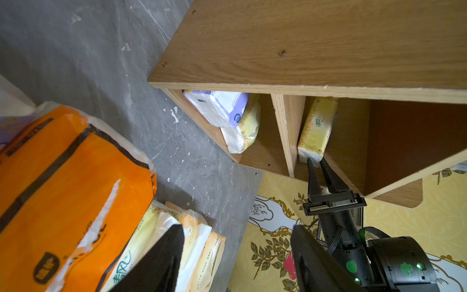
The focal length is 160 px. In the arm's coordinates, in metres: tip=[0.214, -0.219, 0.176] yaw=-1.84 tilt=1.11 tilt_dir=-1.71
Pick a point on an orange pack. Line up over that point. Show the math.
Orange pack: at (78, 186)
Going straight down, the gripper lands at: (132, 187)
Gap right in the image: about -0.032 m
Gap up in the image: about 0.021 m
Image right, in the arm's axes = (cos(yaw), sin(yaw)) = (cos(-1.84), sin(-1.84)) = (-0.266, -0.964)
Image up, in the arm's axes = (-sin(yaw), cos(yaw)) = (0.964, -0.266)
Move = gap right * image right + gap up * image up = -0.032 * (-0.266, -0.964) + 0.021 * (0.964, -0.266) = (0.029, 0.025) m
Goal = tip + move = (0.214, -0.219) + (0.029, 0.025) = (0.243, -0.194) m
Distance to move = sqrt(0.029^2 + 0.025^2) = 0.038 m
Lined up before the move (within 0.02 m)? 0.038 >= 0.02, so no
